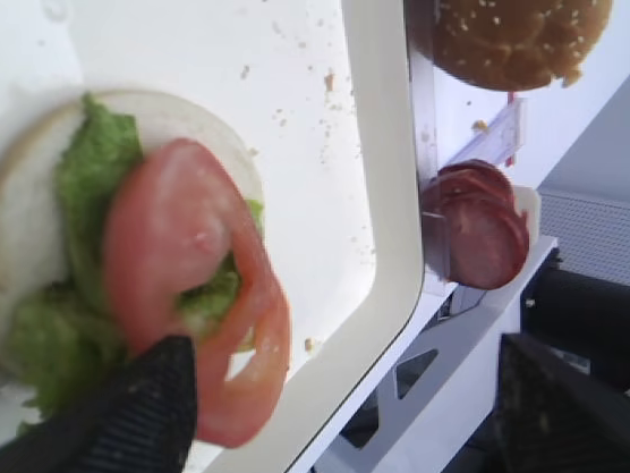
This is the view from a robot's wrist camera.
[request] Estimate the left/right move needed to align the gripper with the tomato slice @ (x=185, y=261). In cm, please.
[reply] 4.1 centimetres to the left to line up with the tomato slice @ (x=185, y=261).
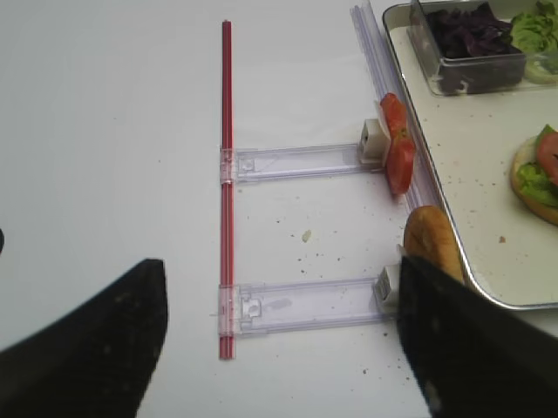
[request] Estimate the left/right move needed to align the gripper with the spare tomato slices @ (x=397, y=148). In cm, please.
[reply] 9.9 centimetres to the right to line up with the spare tomato slices @ (x=397, y=148).
